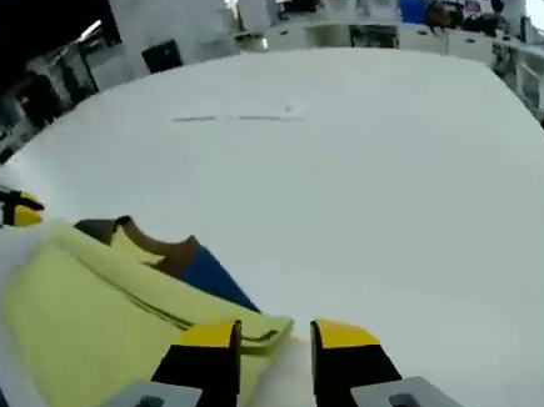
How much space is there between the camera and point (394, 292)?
0.165m

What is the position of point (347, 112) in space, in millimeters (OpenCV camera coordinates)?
(117, -142, 386)

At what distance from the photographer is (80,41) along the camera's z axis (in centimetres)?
393.6

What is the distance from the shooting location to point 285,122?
0.393m

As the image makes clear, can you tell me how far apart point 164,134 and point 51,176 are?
1.175 feet

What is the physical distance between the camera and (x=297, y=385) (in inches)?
5.26

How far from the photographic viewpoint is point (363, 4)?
5.399 ft

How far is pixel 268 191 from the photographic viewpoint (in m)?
0.277

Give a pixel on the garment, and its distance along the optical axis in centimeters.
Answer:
[93, 305], 19.9 centimeters

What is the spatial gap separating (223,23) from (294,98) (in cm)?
236.0

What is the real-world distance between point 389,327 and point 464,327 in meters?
0.056

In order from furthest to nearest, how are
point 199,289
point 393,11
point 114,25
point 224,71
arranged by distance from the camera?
point 114,25
point 393,11
point 224,71
point 199,289

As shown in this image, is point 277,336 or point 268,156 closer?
point 277,336

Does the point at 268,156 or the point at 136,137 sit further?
the point at 136,137

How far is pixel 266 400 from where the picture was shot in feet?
0.423

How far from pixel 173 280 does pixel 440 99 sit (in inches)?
19.52

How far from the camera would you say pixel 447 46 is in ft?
4.640

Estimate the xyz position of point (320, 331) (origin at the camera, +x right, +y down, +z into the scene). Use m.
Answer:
(0.019, 0.050, 0.094)
